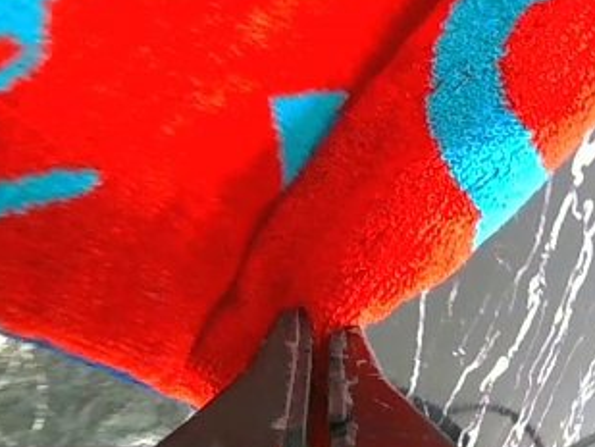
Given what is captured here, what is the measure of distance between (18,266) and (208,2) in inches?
2.07

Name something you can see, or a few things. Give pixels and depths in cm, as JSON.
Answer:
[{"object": "red towel", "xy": [81, 37], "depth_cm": 11.1}]

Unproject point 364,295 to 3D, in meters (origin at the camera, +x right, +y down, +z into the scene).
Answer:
(0.013, 0.013, 0.138)

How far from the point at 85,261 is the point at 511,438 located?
1.059ft

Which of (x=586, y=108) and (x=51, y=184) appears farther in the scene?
(x=586, y=108)

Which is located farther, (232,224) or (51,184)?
(232,224)

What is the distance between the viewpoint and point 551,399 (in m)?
0.421

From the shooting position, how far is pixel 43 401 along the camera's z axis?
15.2 centimetres

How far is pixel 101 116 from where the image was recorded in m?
0.119

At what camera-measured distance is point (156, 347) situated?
0.140 m

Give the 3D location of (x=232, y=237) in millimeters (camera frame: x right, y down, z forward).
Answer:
(-12, 3, 144)

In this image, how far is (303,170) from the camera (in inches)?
5.88

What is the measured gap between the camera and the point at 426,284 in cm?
14.4

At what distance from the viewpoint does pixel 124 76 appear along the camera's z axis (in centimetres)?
11.9

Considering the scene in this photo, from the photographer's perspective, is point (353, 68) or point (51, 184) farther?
point (353, 68)

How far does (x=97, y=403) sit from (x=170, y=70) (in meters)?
0.078

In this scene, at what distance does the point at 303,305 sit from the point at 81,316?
0.039 meters

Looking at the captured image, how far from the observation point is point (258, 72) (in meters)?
0.138
